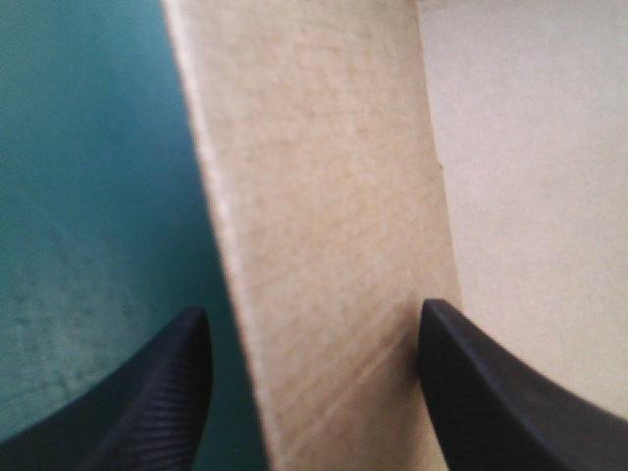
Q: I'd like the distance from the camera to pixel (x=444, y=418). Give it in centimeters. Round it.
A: 10 centimeters
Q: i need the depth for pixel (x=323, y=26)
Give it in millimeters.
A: 107 millimeters
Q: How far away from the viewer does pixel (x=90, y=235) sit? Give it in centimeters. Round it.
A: 18 centimeters
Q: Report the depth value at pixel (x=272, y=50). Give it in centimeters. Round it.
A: 9 centimeters
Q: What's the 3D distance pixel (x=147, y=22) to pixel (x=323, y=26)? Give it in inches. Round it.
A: 4 inches
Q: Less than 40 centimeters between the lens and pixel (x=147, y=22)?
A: Yes
